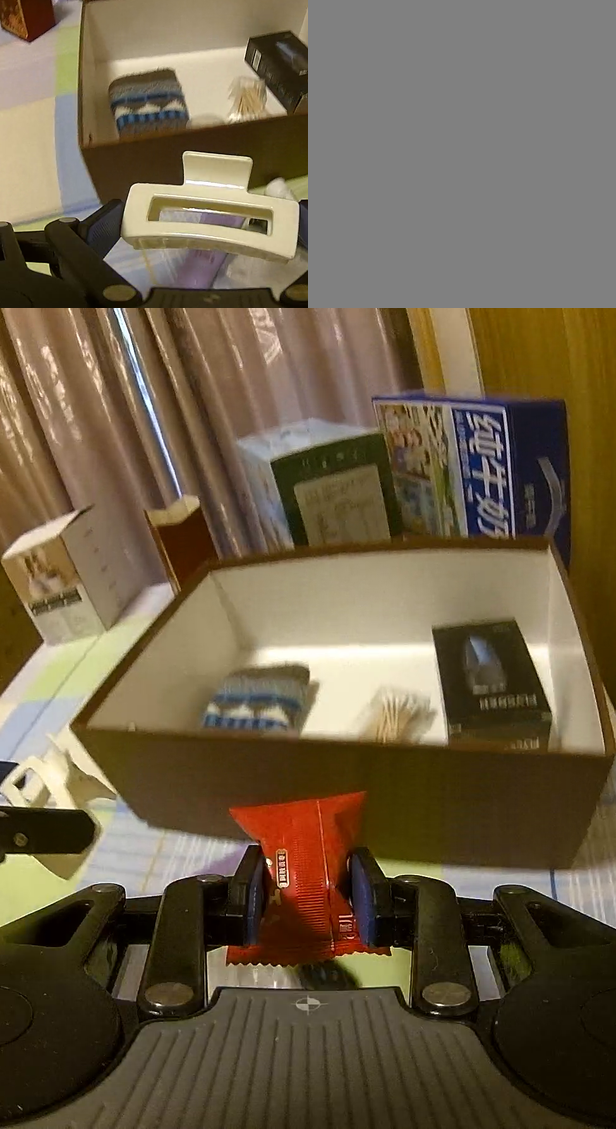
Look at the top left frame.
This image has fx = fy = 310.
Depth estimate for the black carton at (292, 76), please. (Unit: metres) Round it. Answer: 0.36 metres
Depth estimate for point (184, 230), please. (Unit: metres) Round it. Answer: 0.14 metres
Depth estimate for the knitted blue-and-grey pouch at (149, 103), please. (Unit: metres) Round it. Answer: 0.36 metres
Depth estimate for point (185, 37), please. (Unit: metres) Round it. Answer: 0.43 metres
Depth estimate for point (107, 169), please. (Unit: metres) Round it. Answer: 0.24 metres
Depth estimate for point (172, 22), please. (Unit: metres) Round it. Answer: 0.41 metres
